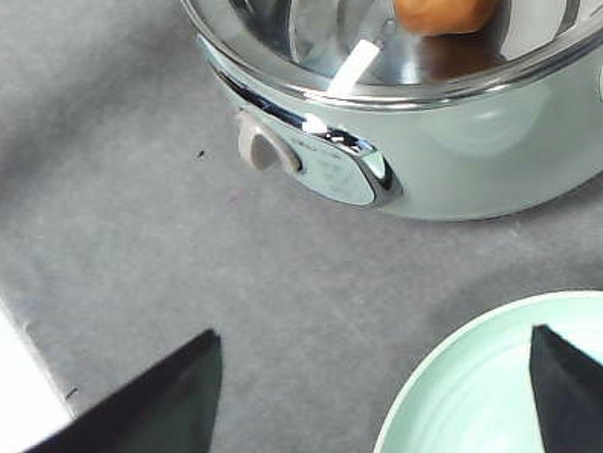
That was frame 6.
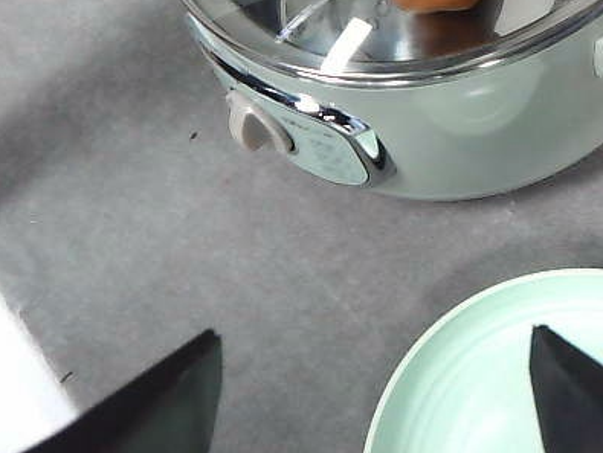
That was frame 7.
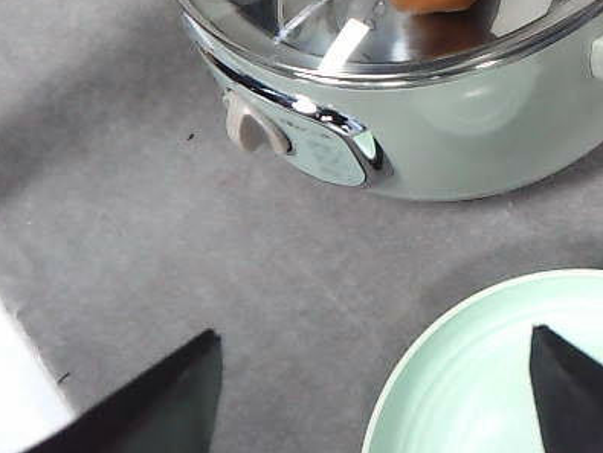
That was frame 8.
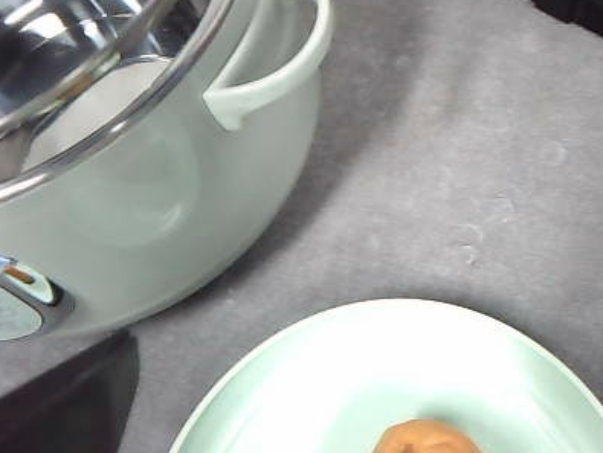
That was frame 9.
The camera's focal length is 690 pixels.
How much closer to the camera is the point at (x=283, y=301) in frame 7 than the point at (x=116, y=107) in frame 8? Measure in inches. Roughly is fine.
3 in.
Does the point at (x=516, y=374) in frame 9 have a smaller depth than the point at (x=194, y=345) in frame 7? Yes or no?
No.
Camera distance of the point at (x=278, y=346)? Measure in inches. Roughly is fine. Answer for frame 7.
15 in.
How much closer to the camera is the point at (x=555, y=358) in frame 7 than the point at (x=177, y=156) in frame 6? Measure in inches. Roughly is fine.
14 in.
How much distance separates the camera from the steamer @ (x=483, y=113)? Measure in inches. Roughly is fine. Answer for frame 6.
10 in.
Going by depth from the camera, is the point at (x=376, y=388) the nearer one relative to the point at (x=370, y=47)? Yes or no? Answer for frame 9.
Yes.
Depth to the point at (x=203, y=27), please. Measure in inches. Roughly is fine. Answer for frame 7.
12 in.
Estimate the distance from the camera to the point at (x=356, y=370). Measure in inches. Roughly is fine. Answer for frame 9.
13 in.
